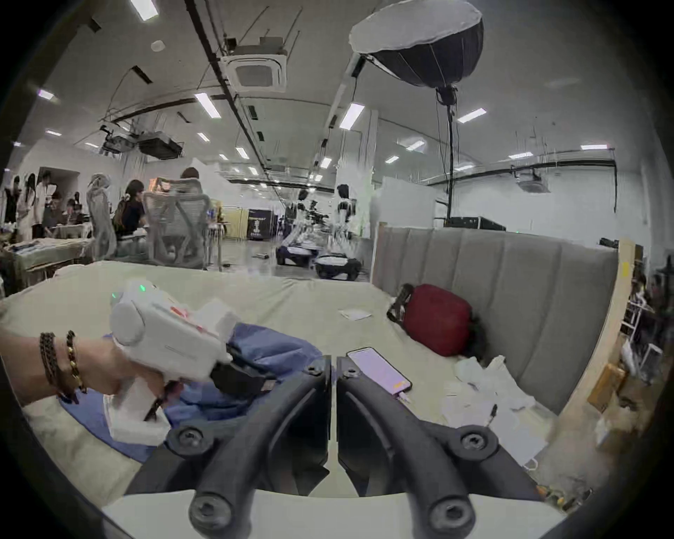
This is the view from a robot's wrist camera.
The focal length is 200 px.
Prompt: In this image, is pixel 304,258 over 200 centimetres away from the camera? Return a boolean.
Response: True

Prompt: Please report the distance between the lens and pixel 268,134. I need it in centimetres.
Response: Close to 596.0 centimetres.

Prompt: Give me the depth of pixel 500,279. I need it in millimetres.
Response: Looks like 405 millimetres.

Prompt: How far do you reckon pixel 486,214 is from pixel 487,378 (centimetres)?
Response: About 670.5 centimetres.

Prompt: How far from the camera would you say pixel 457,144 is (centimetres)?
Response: The depth is 533.2 centimetres.

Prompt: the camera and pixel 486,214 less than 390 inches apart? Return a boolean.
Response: True

